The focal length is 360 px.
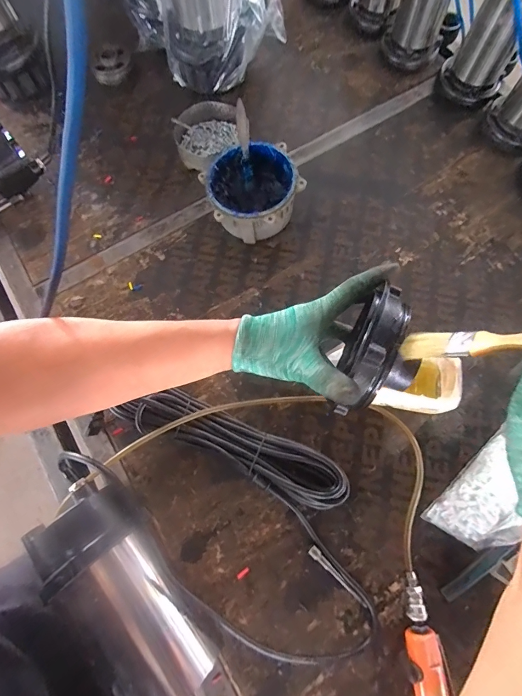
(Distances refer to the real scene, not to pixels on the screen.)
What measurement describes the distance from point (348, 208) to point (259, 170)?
0.175m

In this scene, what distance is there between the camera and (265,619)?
46.8 cm

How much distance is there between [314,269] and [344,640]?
544 mm

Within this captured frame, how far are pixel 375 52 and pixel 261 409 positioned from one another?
81.4 cm

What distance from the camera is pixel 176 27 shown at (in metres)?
0.692

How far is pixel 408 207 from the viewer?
0.667 m

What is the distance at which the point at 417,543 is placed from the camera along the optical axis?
1.643 ft

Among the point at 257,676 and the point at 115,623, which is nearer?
the point at 115,623

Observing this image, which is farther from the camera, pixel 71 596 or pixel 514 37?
pixel 514 37

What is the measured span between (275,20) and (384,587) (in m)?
1.031

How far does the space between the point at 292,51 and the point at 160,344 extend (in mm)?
807

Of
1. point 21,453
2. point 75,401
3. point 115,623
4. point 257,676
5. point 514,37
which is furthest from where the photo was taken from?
point 21,453

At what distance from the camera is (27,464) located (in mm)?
1296

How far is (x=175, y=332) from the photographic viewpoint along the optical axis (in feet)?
1.089

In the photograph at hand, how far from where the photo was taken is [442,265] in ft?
2.058

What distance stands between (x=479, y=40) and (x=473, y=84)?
7.0 cm

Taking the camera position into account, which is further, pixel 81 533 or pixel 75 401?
pixel 81 533

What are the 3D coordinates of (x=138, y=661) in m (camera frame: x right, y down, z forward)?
(-0.125, 0.318, 0.365)

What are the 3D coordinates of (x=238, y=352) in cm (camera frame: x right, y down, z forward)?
(-2.1, 0.5, 34.4)

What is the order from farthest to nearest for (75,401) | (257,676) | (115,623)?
(257,676) → (115,623) → (75,401)

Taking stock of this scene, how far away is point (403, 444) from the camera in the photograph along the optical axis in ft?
1.786

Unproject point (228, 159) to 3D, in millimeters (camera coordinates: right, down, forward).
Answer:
(-56, -325, 618)

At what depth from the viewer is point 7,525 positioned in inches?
49.46
